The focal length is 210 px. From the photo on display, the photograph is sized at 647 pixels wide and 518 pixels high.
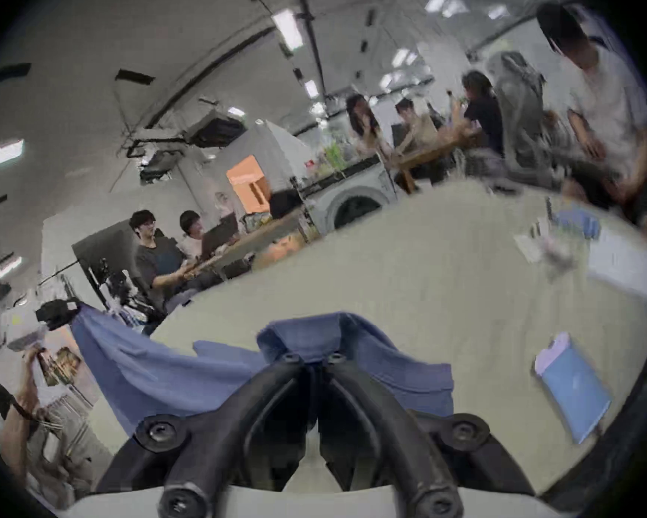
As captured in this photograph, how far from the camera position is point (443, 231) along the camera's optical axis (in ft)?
1.89

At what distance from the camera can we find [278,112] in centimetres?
663.4

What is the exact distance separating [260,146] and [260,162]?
0.48 metres

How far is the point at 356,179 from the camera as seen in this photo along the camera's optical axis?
129.2cm

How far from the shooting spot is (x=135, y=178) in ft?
13.36

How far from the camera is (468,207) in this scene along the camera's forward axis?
2.042 ft

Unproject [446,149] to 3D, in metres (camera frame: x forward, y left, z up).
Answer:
(1.134, -0.832, 0.719)

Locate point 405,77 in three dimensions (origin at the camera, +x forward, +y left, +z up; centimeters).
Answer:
(585.7, -334.7, 704.9)

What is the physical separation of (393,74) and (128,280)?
10290 millimetres

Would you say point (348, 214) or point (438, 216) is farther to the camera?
point (348, 214)

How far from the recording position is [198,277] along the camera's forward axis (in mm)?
1574

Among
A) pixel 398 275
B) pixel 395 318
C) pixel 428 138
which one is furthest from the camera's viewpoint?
pixel 428 138

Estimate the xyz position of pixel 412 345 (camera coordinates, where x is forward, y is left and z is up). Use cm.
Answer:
(32.0, -15.2, -14.6)

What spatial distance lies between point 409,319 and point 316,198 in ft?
3.70

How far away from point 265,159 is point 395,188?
553.8 centimetres

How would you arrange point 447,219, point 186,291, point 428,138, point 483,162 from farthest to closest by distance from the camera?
point 186,291
point 428,138
point 483,162
point 447,219

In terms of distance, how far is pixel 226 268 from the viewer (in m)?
1.69

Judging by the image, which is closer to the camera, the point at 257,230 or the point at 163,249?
the point at 257,230

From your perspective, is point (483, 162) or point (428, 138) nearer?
point (483, 162)

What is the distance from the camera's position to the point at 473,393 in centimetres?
19.6

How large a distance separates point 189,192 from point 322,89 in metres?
5.78

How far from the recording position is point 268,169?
5.87 meters

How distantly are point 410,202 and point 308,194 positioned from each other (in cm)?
67.0
